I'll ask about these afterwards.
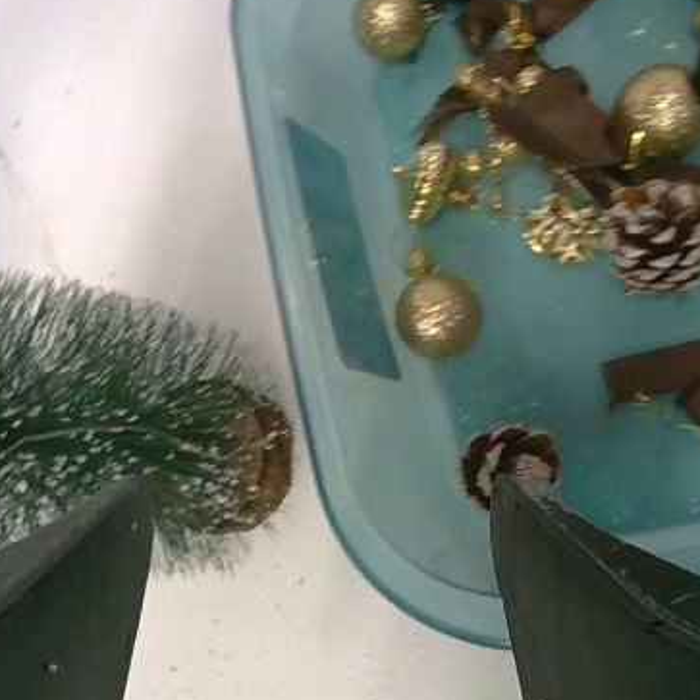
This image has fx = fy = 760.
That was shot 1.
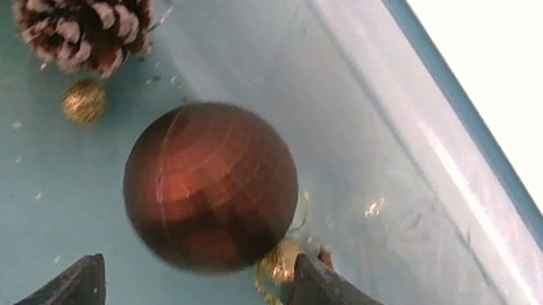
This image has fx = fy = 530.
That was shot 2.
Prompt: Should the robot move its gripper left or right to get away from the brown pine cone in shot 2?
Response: right

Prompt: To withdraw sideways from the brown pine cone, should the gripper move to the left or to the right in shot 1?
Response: left

